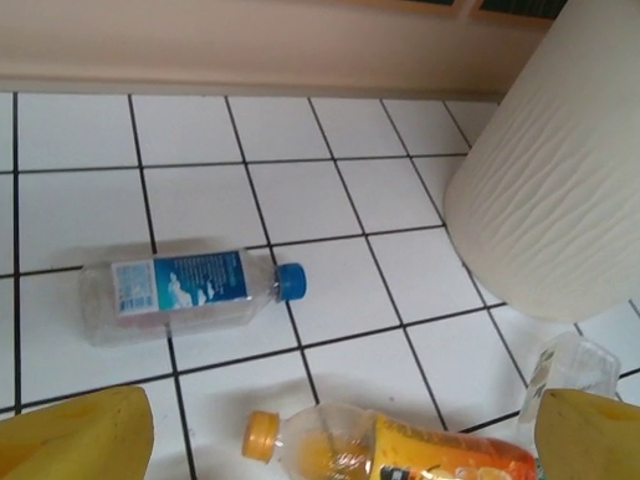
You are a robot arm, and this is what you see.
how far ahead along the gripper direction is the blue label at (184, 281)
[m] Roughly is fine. 0.22 meters
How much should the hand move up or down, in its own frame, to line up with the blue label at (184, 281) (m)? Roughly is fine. Down: 0.11 meters
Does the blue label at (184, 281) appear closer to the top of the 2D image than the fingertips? Yes
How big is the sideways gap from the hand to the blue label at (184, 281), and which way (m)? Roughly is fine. Left: 0.11 meters
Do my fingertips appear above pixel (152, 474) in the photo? Yes
